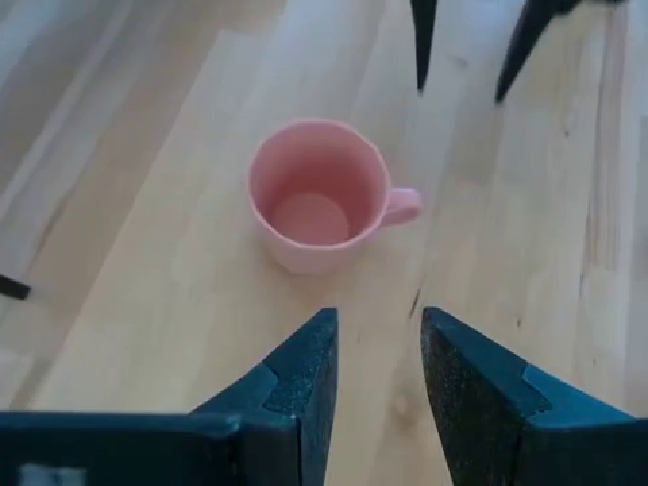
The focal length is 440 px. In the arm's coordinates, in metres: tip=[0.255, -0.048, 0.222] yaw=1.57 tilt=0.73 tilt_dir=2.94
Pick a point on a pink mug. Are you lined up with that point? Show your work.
Pink mug: at (326, 200)
Going straight down, the gripper lands at: (299, 384)
Offset right in the image ~ 0.017 m
Offset up in the image ~ 0.143 m
Image right, in the arm's axes = (cos(yaw), sin(yaw)) = (cos(1.57), sin(1.57)) = (0.001, 1.000)
Image up, in the arm's axes = (-sin(yaw), cos(yaw)) = (-1.000, 0.001)
Move = offset right * image right + offset up * image up = 0.017 * (0.001, 1.000) + 0.143 * (-1.000, 0.001) = (-0.143, 0.017) m
New position = tip + move = (0.255, -0.048) + (-0.143, 0.017) = (0.112, -0.031) m
Length of the move = sqrt((-0.143)**2 + 0.017**2) = 0.144 m
Lined up (within 0.02 m)? 0.144 >= 0.02, so no
